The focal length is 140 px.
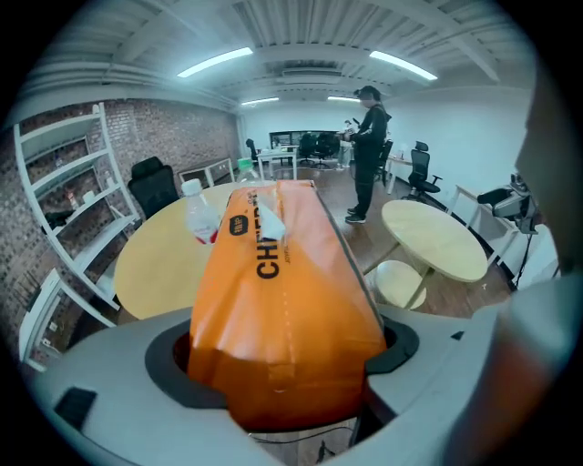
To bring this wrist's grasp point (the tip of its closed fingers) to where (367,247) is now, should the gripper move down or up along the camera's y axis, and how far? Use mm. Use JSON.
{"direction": "down", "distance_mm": 117}

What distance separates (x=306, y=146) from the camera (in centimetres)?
519.4

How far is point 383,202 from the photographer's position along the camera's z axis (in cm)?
233.6

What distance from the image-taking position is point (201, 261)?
0.369 metres

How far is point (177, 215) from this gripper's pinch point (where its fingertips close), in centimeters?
84.9

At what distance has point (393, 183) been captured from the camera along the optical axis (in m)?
2.492

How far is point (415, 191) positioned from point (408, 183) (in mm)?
977

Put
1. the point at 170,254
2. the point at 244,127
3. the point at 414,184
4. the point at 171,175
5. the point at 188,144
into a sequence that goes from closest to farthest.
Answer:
the point at 170,254 < the point at 171,175 < the point at 414,184 < the point at 188,144 < the point at 244,127

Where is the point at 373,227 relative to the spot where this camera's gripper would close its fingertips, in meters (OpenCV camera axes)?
(1.096, -0.121, 1.620)

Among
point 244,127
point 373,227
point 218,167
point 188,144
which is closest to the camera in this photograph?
point 373,227

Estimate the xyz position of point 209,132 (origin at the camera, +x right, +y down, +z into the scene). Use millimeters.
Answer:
(-2545, -3059, 3297)

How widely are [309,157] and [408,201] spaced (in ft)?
19.040

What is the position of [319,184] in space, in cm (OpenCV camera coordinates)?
(64.3, -113.9, 314.8)

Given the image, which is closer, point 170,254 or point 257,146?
point 170,254

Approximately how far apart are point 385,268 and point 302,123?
6.194m

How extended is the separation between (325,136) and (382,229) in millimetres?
4253

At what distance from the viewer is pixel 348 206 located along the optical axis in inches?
87.56

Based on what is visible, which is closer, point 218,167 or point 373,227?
point 373,227

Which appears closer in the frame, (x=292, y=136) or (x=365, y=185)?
(x=365, y=185)

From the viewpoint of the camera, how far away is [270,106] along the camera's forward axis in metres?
4.378

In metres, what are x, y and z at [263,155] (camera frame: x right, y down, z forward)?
(-0.583, -1.577, 2.580)

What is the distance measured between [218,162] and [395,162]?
3.869 m

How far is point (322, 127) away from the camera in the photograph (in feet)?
15.946

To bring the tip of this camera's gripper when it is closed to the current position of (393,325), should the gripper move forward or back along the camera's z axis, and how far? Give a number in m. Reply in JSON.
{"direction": "back", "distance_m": 0.055}

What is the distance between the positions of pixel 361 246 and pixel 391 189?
2.108 meters

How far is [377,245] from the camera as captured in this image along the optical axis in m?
1.442

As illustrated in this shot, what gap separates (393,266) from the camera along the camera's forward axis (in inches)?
33.47
